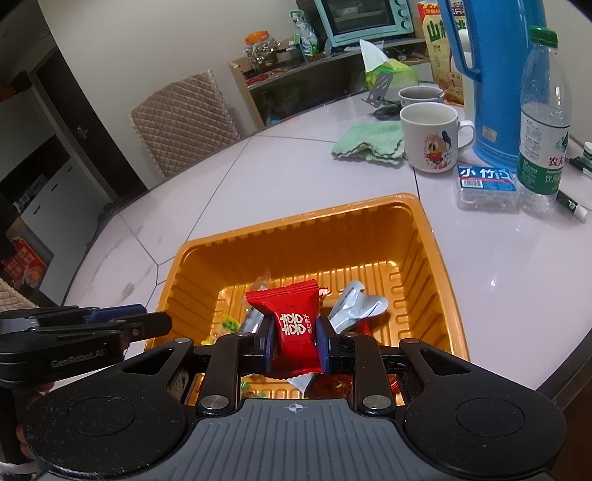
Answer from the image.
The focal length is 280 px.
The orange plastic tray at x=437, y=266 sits 8 inches from the camera.
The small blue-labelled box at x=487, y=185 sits 11 inches from the camera.
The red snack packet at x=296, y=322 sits 5 inches from the camera.
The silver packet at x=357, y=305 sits 9 inches from the camera.
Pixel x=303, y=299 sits 6 inches from the camera.
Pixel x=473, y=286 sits 9 inches from the camera.
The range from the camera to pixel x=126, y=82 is 40 inches.
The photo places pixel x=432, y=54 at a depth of 16 inches.
